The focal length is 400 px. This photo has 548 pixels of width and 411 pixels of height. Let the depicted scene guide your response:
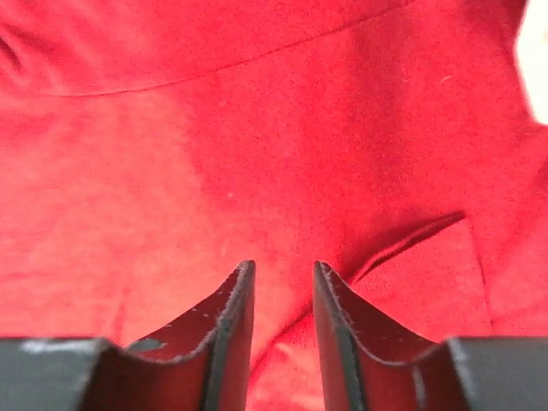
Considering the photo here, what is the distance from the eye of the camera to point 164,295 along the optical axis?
0.20m

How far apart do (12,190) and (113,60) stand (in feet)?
0.28

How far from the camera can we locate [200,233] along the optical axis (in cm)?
18.8

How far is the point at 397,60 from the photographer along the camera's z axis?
0.492 ft

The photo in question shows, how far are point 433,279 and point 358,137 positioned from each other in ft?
0.25

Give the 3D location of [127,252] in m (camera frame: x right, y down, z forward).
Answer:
(-0.072, 0.023, 0.197)

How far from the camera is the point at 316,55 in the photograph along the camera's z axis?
0.15 meters

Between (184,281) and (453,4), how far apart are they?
166 mm

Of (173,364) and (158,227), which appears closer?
(173,364)

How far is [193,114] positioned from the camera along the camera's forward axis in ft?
0.55

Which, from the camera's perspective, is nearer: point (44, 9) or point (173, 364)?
point (173, 364)

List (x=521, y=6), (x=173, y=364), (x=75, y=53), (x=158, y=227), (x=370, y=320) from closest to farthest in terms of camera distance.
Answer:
(x=173, y=364), (x=370, y=320), (x=521, y=6), (x=75, y=53), (x=158, y=227)

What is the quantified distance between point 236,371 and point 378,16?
131 mm

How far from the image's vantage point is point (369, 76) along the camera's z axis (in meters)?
0.15

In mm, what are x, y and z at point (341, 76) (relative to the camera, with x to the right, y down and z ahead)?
(26, -50, 154)

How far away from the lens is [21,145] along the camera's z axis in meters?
0.18

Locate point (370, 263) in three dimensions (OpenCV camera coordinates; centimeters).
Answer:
(4.5, 2.7, 18.2)

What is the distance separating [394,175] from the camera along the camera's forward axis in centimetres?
16.7

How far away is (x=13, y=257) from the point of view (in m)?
0.21

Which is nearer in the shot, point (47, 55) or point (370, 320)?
point (370, 320)

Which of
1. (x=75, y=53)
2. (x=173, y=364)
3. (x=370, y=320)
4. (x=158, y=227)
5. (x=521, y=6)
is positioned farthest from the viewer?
(x=158, y=227)

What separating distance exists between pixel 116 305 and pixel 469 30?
20.5 centimetres

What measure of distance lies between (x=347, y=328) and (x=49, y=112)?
16.2 centimetres
